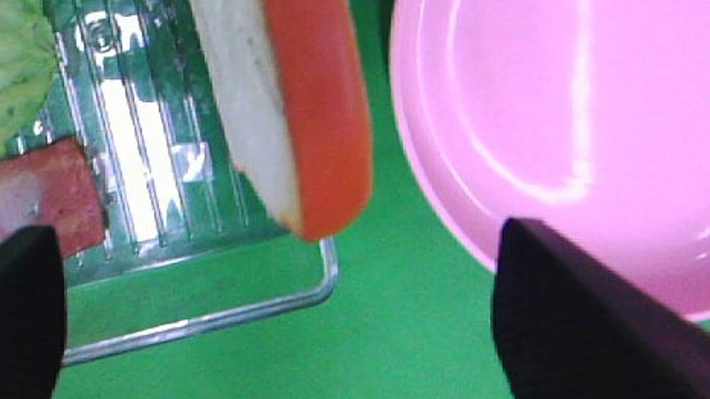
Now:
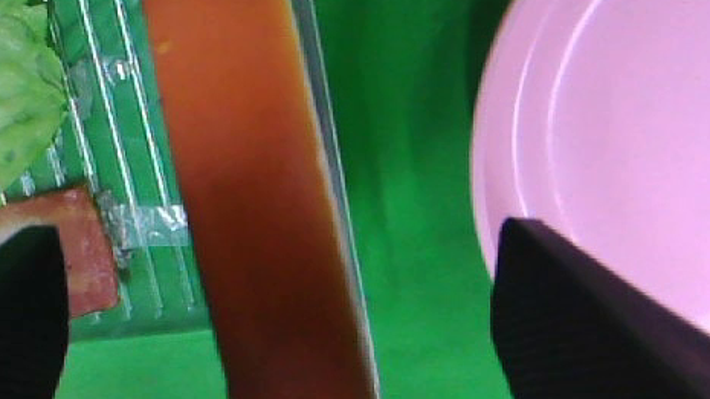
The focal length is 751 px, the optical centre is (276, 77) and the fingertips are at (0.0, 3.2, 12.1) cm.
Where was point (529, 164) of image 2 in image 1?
[431, 91]
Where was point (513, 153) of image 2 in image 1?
[421, 80]
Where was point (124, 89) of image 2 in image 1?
[104, 55]
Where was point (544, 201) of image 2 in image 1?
[445, 118]
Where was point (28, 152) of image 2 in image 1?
[25, 108]
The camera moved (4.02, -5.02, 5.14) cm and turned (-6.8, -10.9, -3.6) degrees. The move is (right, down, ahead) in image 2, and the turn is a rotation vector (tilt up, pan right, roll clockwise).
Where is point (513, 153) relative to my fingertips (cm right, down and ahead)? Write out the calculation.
In image 1: (421, 80)
Lens distortion: small
With the camera's turn undone = (421, 80) rotated by (6.8, 10.9, 3.6) degrees = (581, 2)
Disparity in y = 2 - 153 = -151 px
Pixels from centre = 2 - 77 = -75 px
Depth = (focal length · move down - pixels from centre · move ahead) / disparity = (751 · (-5.02) - (-75) · 5.14) / (-151) = (-3770.02 - (-385.5)) / (-151) = -3384.52 / (-151) = 22.4 cm
Right of the camera = (x - centre x) · depth / focal length = (513 - 276) · 22.4 / 751 = 7.1 cm
Down from the camera = (y - centre y) · depth / focal length = (153 - 77) · 22.4 / 751 = 2.3 cm
Offset = (right, down, depth) - fingertips = (7.1, 2.3, 22.4) - (0.0, 3.2, 12.1) = (7.1, -0.9, 10.3) cm
Would the fingertips close on that exact spot? no
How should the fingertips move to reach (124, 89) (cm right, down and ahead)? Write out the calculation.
In image 1: (104, 55)
Lens distortion: small
With the camera's turn undone = (104, 55) rotated by (6.8, 10.9, 3.6) degrees = (253, -40)
Disparity in x = 253 - 124 = 129 px
Pixels from centre = 253 - 276 = -23 px
Depth = (focal length · move right - pixels from centre · move ahead) / disparity = (751 · 4.02 - (-23) · 5.14) / 129 = (3019.02 - (-118.22)) / 129 = 3137.24 / 129 = 24.3 cm
Right of the camera = (x - centre x) · depth / focal length = (124 - 276) · 24.3 / 751 = -4.9 cm
Down from the camera = (y - centre y) · depth / focal length = (89 - 77) · 24.3 / 751 = 0.4 cm
Offset = (right, down, depth) - fingertips = (-4.9, 0.4, 24.3) - (0.0, 3.2, 12.1) = (-4.9, -2.8, 12.2) cm
Would the fingertips close on that exact spot? no
